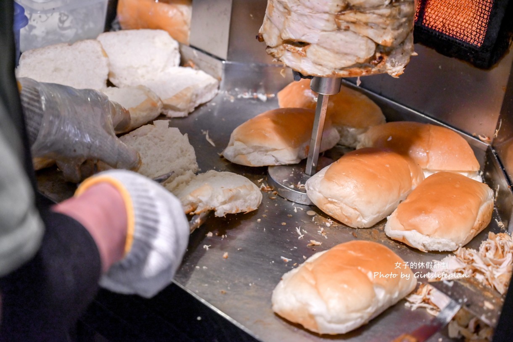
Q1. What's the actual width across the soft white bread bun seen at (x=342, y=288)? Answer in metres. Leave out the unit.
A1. 0.077

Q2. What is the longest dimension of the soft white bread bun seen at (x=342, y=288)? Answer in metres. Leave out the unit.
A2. 0.131

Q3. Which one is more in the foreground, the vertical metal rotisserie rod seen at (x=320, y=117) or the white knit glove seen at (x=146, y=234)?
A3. white knit glove

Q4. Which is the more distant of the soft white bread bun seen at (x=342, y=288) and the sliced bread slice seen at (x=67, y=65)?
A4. sliced bread slice

